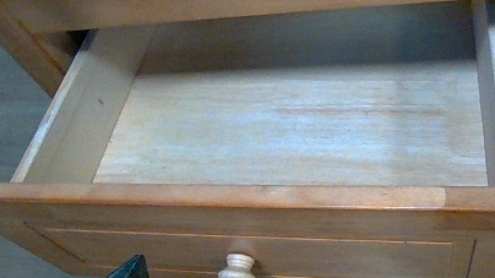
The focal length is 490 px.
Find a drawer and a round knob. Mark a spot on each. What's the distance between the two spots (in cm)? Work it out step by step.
Drawer: at (337, 259), depth ~ 30.3 cm
Round knob: at (235, 271), depth ~ 31.2 cm
Difference across the image ~ 6.5 cm
Depth difference = 31.2 - 30.3 = 0.9 cm
Straight-line distance = sqrt(difference across the image**2 + depth difference**2) = sqrt(6.5**2 + 0.9**2) = 6.6 cm
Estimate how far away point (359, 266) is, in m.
0.307
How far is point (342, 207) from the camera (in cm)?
24.8
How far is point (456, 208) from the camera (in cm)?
23.4
